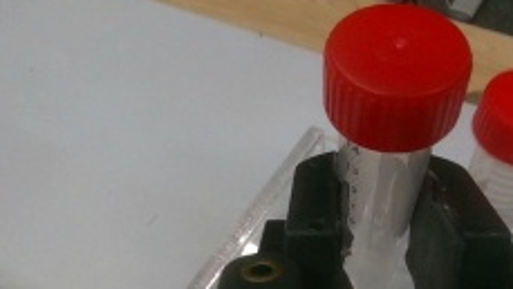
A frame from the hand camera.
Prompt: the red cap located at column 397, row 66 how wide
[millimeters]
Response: The red cap located at column 397, row 66: about 16 mm.

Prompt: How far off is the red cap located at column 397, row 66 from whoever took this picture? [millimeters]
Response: 54 mm, roughly.

